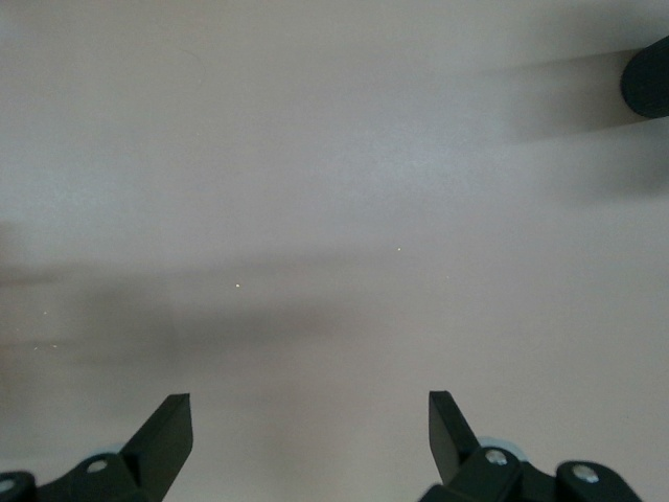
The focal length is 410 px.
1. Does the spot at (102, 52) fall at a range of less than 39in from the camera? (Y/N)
Y.
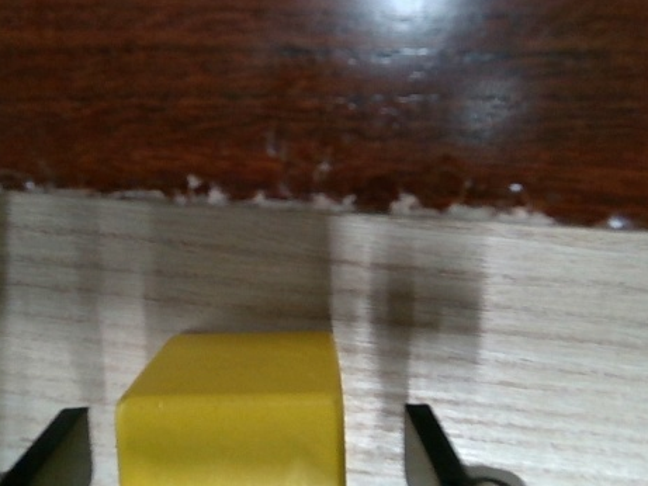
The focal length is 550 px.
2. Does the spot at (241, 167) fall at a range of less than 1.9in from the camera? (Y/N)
N.
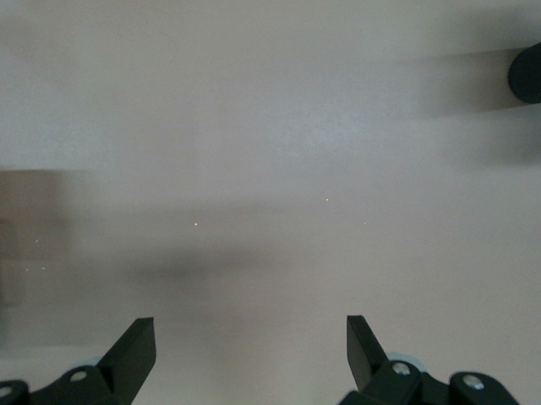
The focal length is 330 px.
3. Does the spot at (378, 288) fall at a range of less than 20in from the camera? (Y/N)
N.
